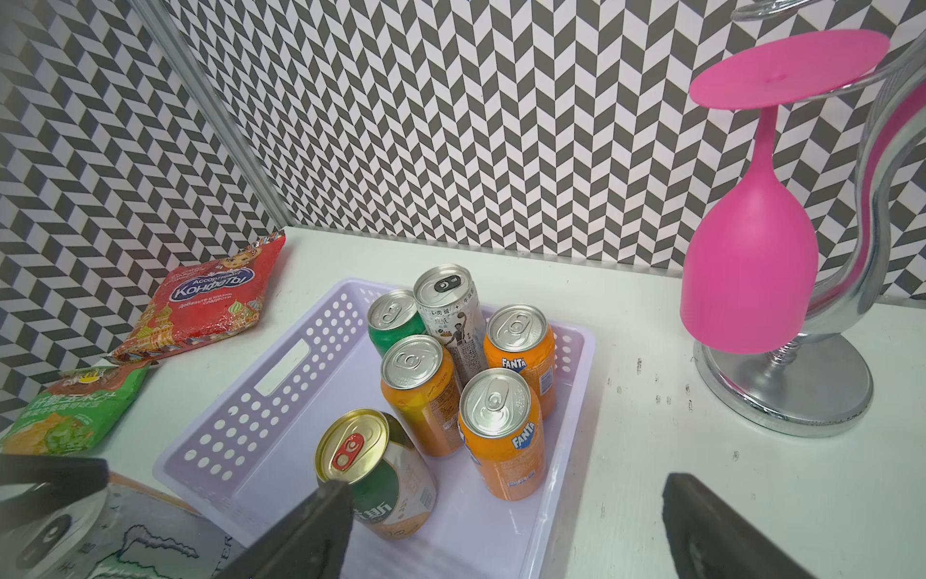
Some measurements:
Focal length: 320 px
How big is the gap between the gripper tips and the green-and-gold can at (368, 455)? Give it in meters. 0.168 meters
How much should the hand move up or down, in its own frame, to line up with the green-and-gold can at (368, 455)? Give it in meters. 0.105 meters down
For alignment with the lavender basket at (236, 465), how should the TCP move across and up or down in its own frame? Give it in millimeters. 270 millimeters left, then 208 millimeters down
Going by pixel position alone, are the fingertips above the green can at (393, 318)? No
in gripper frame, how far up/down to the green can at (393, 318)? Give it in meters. 0.068 meters down
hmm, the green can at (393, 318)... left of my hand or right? Left
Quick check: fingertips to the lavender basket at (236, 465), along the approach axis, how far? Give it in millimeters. 169 millimeters
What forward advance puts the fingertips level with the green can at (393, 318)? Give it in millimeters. 216 millimeters
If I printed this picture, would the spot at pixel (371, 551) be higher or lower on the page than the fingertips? Lower
